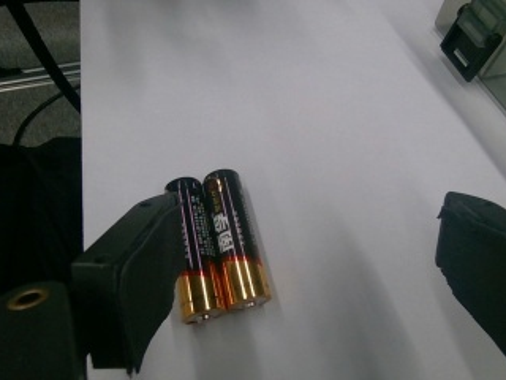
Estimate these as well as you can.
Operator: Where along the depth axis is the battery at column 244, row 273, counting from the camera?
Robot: ~10.8 centimetres
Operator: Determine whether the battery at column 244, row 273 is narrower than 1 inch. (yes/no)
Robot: yes
